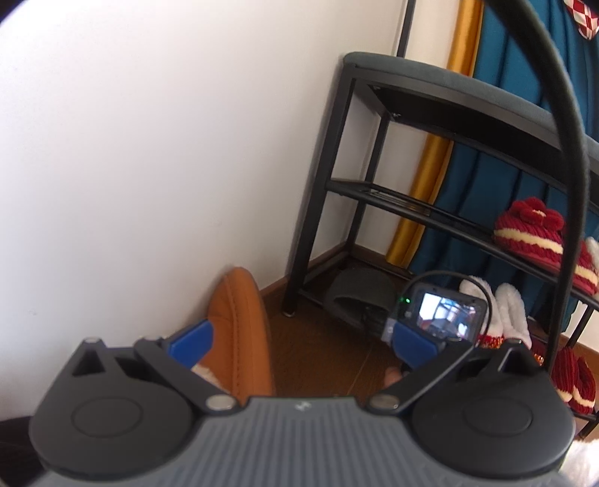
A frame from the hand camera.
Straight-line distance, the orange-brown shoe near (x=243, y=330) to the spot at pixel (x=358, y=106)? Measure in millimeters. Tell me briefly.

Just about 493 millimeters.

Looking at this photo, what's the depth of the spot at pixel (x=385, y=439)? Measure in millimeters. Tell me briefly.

Depth: 47 millimeters.

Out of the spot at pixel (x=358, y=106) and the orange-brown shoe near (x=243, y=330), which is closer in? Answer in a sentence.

Pretty sure it's the orange-brown shoe near (x=243, y=330).

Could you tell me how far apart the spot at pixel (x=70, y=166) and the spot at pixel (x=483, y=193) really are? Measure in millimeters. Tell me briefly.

About 760 millimeters apart.

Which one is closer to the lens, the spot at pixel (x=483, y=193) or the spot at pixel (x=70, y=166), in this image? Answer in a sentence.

The spot at pixel (x=70, y=166) is nearer the lens.

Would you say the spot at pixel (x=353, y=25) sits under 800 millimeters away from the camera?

yep

